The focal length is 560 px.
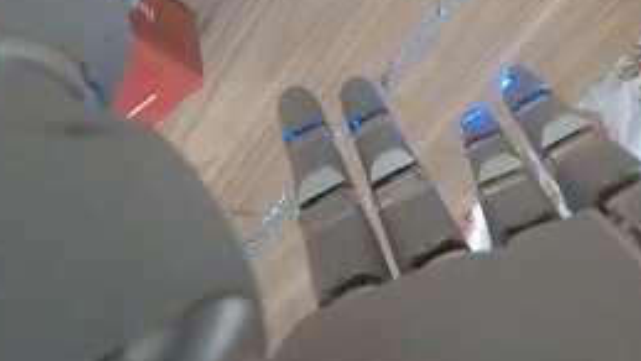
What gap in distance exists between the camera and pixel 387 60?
35.7 cm

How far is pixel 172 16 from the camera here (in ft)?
0.837

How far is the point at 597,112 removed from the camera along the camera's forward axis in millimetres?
500

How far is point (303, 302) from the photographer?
592 millimetres

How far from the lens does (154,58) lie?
0.771ft

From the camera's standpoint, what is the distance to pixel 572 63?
46.0 centimetres

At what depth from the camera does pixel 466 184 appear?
0.554 metres

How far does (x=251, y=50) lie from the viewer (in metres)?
0.307

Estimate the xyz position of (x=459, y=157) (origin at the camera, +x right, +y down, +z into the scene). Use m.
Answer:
(0.131, -0.020, 0.499)

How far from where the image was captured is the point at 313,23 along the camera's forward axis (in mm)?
308
